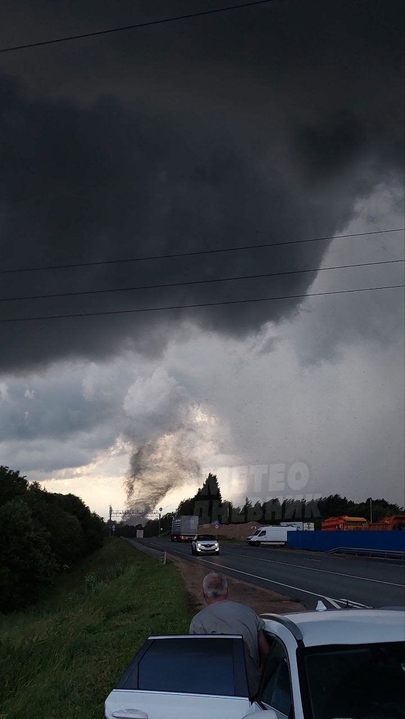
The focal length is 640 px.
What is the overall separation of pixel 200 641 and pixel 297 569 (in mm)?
31264

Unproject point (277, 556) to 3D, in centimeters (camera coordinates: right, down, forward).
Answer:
(548, 1438, 4694)

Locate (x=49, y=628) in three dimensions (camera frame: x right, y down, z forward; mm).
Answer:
(-4149, 7287, 17438)

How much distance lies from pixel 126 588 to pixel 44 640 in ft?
42.2

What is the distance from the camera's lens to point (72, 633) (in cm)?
1588

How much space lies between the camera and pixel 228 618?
16.1ft

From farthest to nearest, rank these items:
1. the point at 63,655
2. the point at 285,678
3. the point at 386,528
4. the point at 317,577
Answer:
the point at 386,528 → the point at 317,577 → the point at 63,655 → the point at 285,678

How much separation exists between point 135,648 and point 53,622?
913 cm

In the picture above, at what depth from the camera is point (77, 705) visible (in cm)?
806

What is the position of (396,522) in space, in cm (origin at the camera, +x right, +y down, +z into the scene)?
(1494, 1254, 4953)

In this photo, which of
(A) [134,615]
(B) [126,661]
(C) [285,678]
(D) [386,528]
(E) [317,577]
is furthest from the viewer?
(D) [386,528]

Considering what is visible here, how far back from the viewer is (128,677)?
4.16 meters

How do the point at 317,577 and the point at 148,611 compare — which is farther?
the point at 317,577

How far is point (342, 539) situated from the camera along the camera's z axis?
4903 centimetres

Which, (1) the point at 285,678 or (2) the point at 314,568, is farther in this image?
(2) the point at 314,568

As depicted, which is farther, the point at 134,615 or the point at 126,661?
the point at 134,615

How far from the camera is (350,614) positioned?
411 centimetres

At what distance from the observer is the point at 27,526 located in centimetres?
5038

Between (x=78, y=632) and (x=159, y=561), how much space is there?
30.3 m

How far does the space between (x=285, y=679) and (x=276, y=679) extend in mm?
222

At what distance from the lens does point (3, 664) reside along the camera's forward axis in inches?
488

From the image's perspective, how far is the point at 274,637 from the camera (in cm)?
435

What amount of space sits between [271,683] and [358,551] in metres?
43.8
